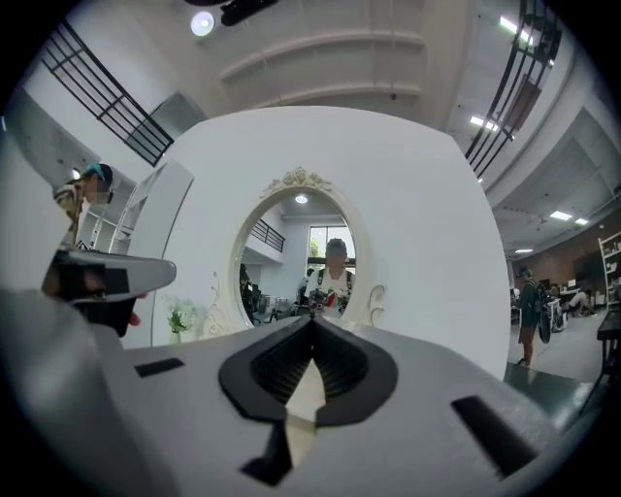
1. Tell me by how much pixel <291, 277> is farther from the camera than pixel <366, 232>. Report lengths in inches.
3.6 inches.
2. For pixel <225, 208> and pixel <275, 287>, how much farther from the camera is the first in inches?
5.9 inches.
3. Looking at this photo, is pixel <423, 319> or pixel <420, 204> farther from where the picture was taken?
Pixel <420, 204>.
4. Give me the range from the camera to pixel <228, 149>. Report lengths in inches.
36.2 inches.
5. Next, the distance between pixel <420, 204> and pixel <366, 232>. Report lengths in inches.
10.3 inches.
